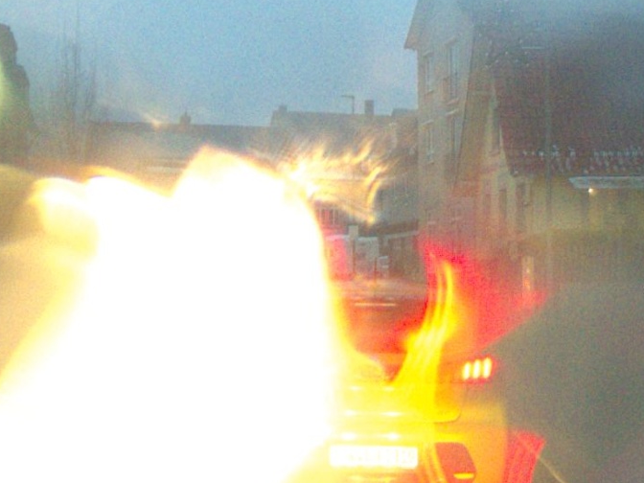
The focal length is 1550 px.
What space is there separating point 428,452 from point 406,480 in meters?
0.20

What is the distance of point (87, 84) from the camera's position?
1484 inches

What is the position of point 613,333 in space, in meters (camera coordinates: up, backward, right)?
(-1.74, -30.48, 5.79)

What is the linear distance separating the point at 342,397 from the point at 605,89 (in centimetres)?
3649

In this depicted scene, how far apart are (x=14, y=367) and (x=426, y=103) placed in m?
39.9

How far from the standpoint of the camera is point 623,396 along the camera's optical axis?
17173 mm

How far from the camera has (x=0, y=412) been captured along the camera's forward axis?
24638 millimetres

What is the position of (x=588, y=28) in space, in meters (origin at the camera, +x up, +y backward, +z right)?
(5.99, -45.40, 7.87)

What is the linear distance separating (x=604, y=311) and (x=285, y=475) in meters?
22.5

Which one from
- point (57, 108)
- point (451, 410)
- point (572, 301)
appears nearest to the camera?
point (451, 410)

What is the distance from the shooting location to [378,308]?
9.16 metres

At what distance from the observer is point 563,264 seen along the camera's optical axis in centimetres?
3064

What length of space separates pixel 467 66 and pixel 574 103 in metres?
13.8

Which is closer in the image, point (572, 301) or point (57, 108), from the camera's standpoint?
point (572, 301)

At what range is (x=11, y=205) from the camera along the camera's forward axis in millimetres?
52095

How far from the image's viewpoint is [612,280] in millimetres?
30519

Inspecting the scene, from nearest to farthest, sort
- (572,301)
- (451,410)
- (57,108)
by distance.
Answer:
(451,410)
(572,301)
(57,108)

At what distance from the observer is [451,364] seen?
348 inches

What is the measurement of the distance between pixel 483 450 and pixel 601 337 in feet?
73.0

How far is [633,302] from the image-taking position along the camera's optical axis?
1204 inches

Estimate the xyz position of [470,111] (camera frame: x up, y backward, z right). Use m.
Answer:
(3.85, -48.00, 4.60)

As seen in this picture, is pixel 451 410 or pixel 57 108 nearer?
pixel 451 410
